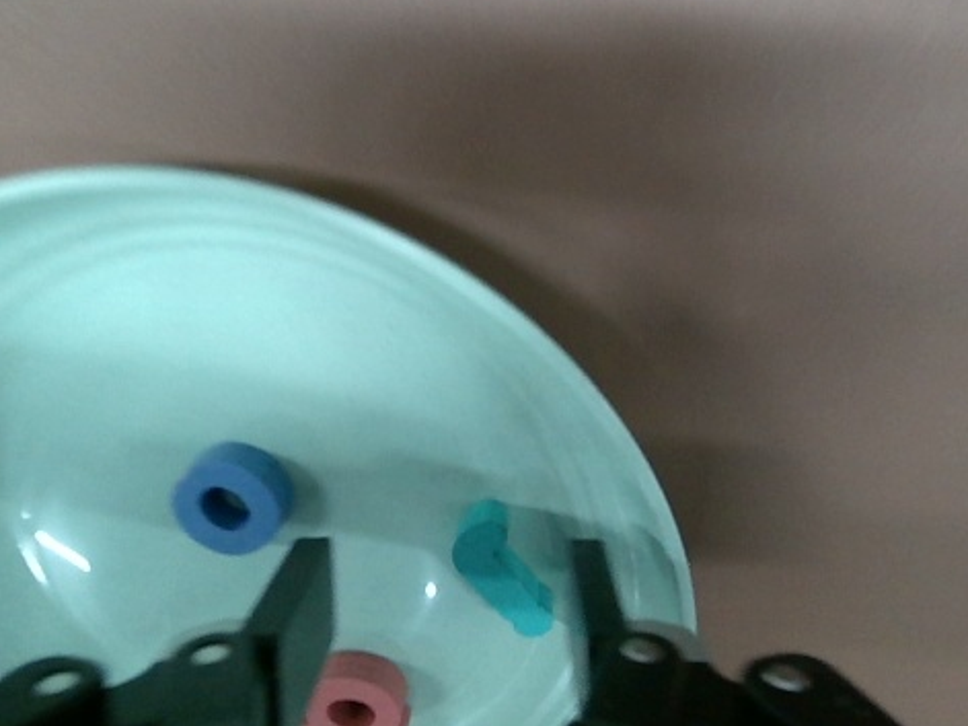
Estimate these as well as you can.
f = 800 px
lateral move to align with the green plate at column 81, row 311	75 millimeters to the left.
